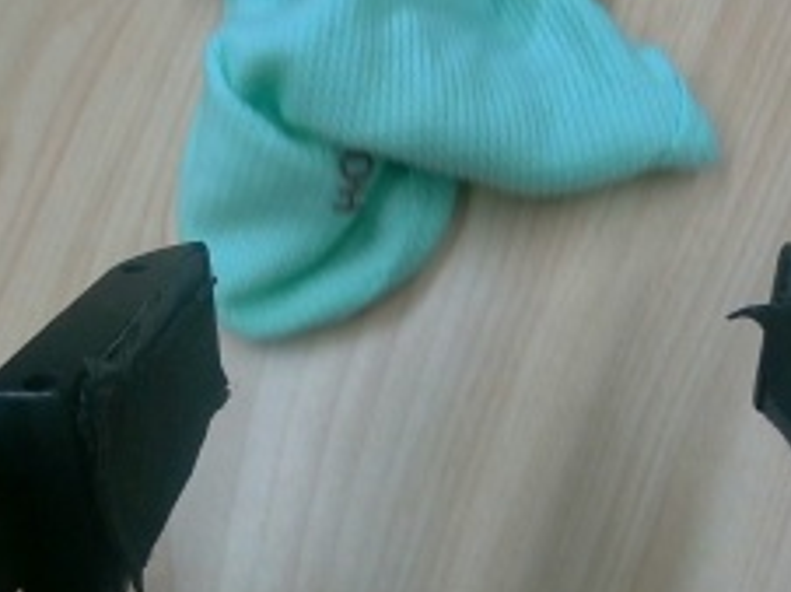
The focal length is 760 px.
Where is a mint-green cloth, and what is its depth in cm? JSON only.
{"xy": [425, 64], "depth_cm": 16.6}
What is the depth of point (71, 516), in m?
0.071
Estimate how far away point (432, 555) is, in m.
0.178
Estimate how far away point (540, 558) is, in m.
0.172
